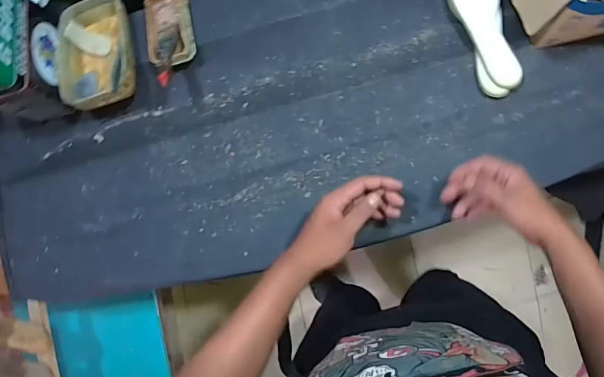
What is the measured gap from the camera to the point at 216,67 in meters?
0.70

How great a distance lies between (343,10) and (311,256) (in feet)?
1.27

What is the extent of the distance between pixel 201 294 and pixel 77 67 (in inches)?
37.61

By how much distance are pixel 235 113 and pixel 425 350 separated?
457mm

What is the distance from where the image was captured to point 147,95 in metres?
0.71

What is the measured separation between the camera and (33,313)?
0.71 metres

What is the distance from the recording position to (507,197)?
1.617 ft

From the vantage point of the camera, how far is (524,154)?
0.62 m

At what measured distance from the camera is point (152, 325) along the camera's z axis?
94.6cm

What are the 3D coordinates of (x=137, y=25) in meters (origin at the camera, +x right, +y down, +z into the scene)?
(-0.283, -0.264, 0.694)

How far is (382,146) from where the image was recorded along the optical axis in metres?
0.64

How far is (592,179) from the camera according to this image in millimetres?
1097

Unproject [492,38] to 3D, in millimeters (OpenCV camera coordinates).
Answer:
(289, -220, 615)

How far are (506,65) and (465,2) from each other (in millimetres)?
121

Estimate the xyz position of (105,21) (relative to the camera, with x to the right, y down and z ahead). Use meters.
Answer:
(-0.346, -0.273, 0.693)

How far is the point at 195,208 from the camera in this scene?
0.67 metres
